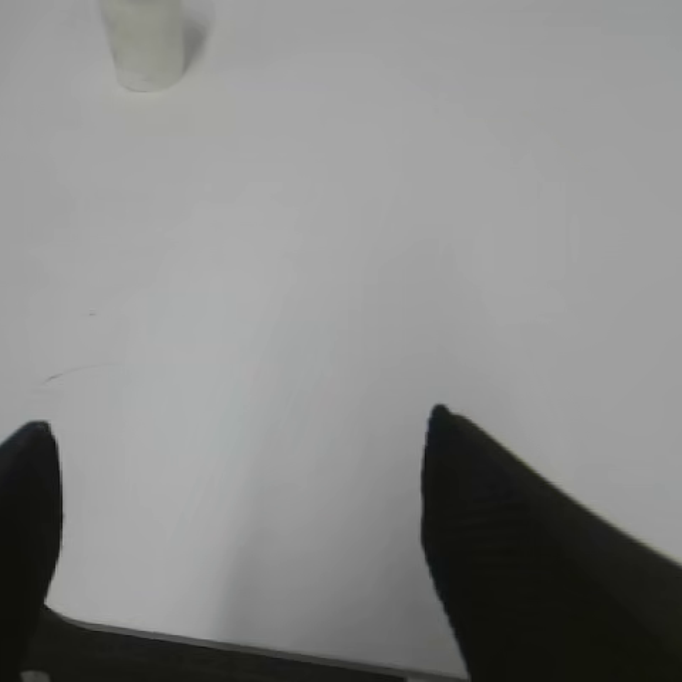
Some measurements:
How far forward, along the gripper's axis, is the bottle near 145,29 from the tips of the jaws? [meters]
0.426 m

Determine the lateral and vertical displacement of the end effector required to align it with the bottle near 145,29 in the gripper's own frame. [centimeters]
5.8 cm left / 5.3 cm up

